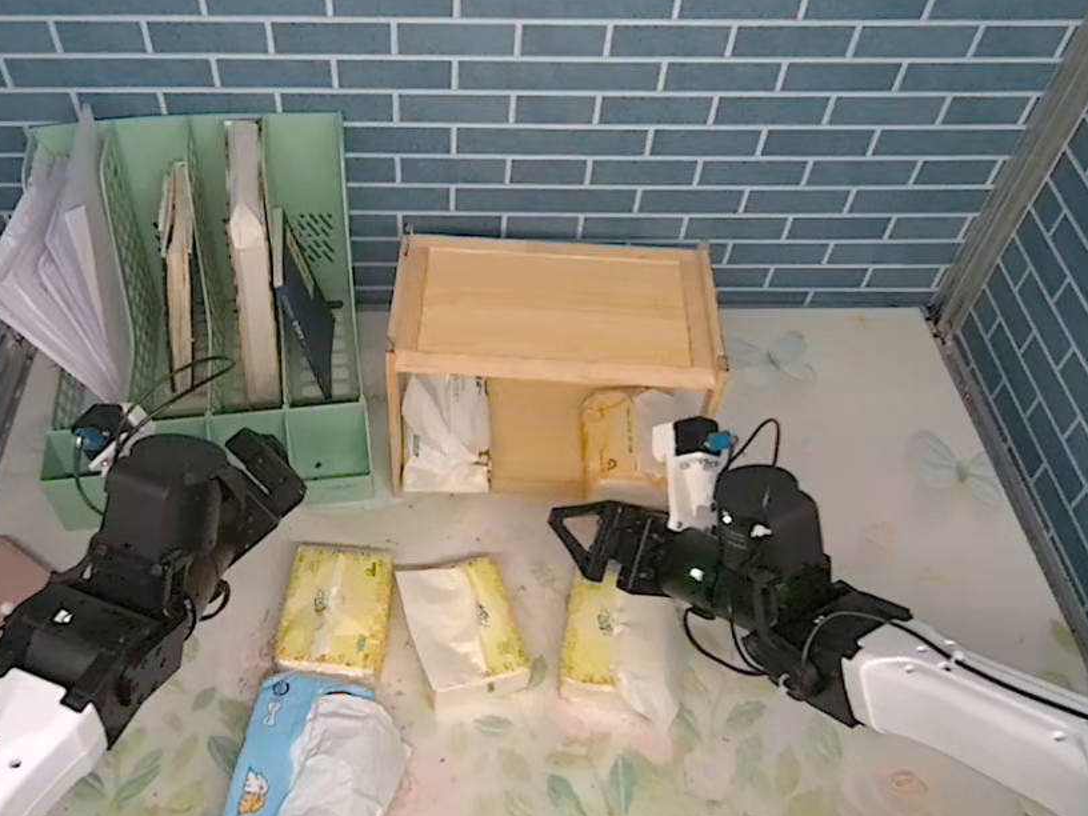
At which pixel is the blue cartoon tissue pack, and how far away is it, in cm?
(318, 764), 81.1 cm
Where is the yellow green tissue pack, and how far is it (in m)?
(332, 615), 0.919 m
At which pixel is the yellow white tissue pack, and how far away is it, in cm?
(466, 632), 91.0 cm
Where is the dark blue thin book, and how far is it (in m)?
(310, 320), 1.044 m
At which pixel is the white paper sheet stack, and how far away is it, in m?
(62, 270), 0.903 m
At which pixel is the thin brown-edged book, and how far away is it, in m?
(179, 204), 1.031 m
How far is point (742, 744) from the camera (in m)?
0.893
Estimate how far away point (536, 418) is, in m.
1.101
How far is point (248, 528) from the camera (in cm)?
69.6
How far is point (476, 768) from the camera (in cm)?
87.9
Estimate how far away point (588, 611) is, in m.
0.930
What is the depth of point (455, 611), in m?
0.924
